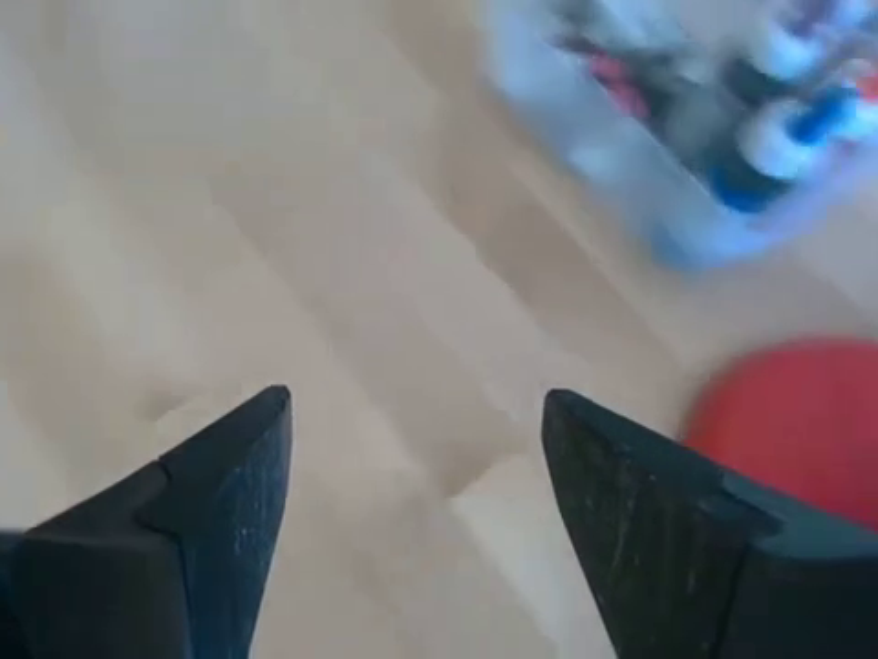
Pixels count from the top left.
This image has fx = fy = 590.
Question: What's the approach-axis offset to the tub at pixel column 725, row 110 from the fingertips in inches? Roughly is fine.
Answer: 7 inches

Question: Left of the end effector or right of it, where's the tub?
Answer: right

Question: In this wrist-cam shot, should you move up or down to point straight at the tub?
Answer: up

